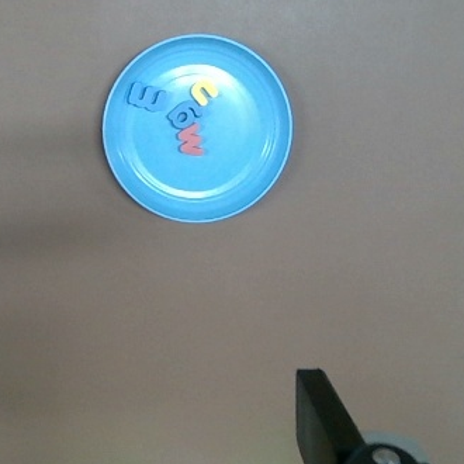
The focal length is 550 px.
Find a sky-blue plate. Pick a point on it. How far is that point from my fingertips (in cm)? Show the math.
Where the fingertips would meet: at (137, 378), depth ≈ 16.4 cm
Sky-blue plate: at (196, 128), depth ≈ 58.6 cm
Forward = object depth - fingertip depth = 58.6 - 16.4 = 42.2 cm
Right of the fingertips ≈ 3.5 cm
Down from the fingertips ≈ -11.6 cm
Total distance = √(forward² + right² + down²) = √(42.2² + 3.5² + (-11.6)²) = 43.9 cm
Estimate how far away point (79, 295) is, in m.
0.630
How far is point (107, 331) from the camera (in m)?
0.642
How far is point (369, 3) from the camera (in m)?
0.564
